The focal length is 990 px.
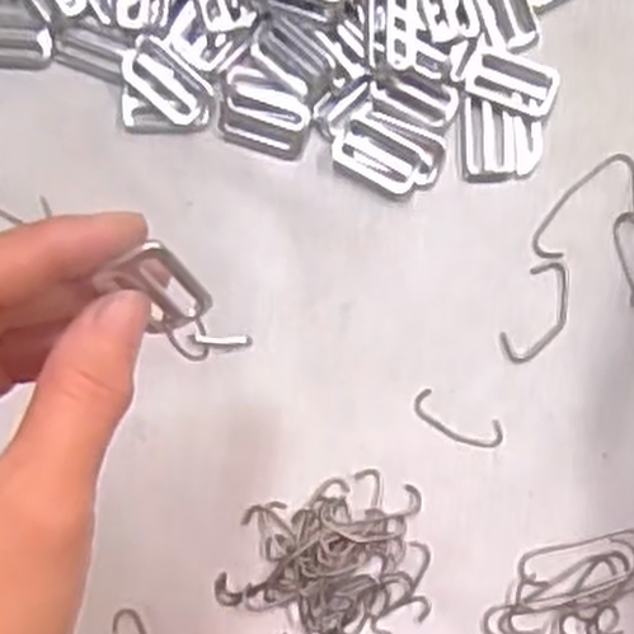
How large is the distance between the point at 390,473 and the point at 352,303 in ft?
0.21

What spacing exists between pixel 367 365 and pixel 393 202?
2.43 inches

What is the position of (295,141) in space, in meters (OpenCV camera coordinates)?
(-0.007, -0.065, 0.386)

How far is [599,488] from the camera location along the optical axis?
352 millimetres

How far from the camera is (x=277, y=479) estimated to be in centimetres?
36.5

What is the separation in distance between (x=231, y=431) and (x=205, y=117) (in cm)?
12.0

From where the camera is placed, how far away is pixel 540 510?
0.35m

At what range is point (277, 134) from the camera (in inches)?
15.27

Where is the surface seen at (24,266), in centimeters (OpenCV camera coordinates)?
(-6.2, -1.0, 22.1)

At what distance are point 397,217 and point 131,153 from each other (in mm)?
104

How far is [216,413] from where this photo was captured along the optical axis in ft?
1.22

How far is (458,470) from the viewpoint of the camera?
1.176ft

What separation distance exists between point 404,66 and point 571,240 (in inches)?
3.49

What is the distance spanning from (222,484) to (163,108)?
14.4 cm

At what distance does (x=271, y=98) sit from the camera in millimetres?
390

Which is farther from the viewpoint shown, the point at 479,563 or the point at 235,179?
the point at 235,179

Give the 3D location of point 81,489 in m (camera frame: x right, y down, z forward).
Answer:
(-0.051, 0.038, 0.219)

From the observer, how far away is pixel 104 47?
40.3cm

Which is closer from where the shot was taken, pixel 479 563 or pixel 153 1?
pixel 479 563

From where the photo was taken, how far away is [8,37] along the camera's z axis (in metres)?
0.41
